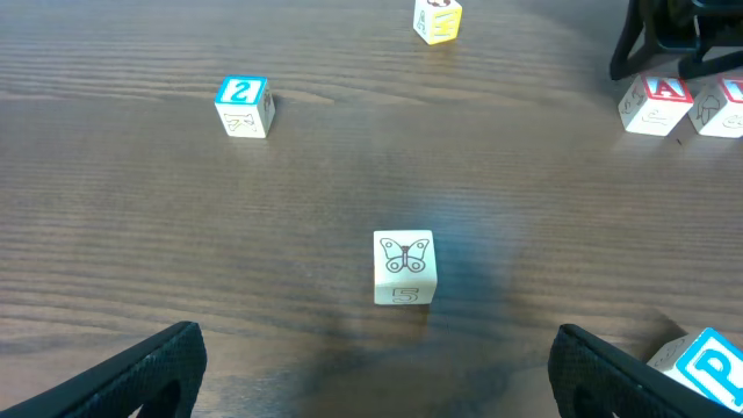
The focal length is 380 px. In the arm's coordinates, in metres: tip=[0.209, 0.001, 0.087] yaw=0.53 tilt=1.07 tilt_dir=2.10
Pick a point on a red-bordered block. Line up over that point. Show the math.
Red-bordered block: at (723, 105)
Spot straight below the gripper: (370, 403)
Gap right in the image ≈ 0.238 m
Gap up in the image ≈ 0.179 m
Image right, in the arm's axes = (cos(yaw), sin(yaw)) = (cos(0.53), sin(0.53)) = (0.863, 0.506)
Image up, in the arm's axes = (-sin(yaw), cos(yaw)) = (-0.506, 0.863)
Move = gap right × image right + gap up × image up = 0.238 × (0.863, 0.506) + 0.179 × (-0.506, 0.863) = (0.115, 0.275) m
New position = tip + move = (0.209, 0.001) + (0.115, 0.275) = (0.324, 0.276) m
Distance to move = √(0.115² + 0.275²) = 0.298 m
Lined up before moving (within 0.02 m)? 0.298 ≥ 0.02, so no
